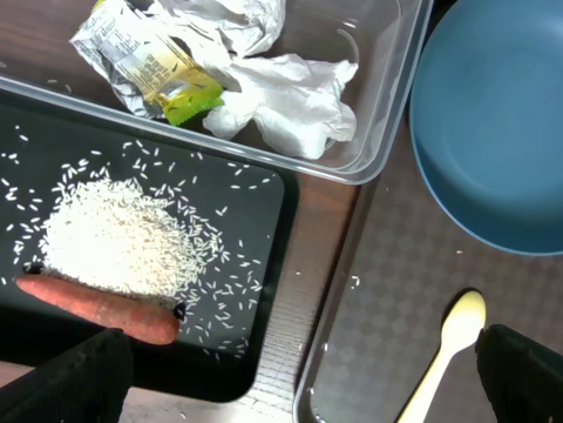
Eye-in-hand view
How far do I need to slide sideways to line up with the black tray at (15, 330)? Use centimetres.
Taken left-right from the claw, the black tray at (15, 330) is located 23.2 centimetres left.
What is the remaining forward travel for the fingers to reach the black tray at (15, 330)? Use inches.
The approach depth from the fingertips to the black tray at (15, 330) is about 6.3 inches.
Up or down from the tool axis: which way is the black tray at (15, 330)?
To aim directly at the black tray at (15, 330), the end effector must shift, in its own frame, down.
